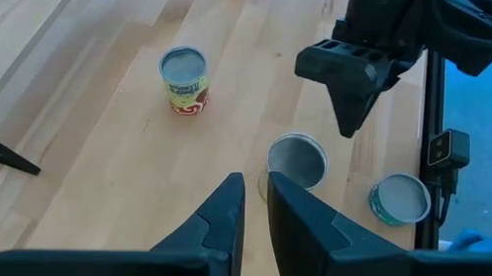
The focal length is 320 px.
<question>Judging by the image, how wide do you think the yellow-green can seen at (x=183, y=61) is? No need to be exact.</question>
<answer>I'd say 6 cm.</answer>
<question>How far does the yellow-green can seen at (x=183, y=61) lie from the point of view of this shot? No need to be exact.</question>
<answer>Roughly 44 cm.</answer>
